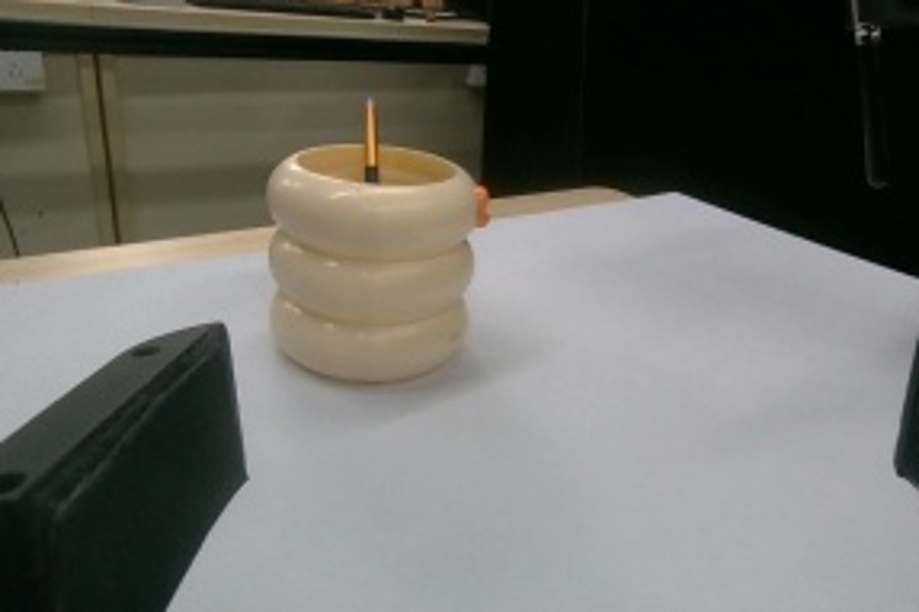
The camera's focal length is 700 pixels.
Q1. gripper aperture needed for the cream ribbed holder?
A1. 3.8 in

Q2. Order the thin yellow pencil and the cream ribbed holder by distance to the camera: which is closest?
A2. The cream ribbed holder

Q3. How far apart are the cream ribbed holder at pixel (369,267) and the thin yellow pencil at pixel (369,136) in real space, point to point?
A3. 3.5 in

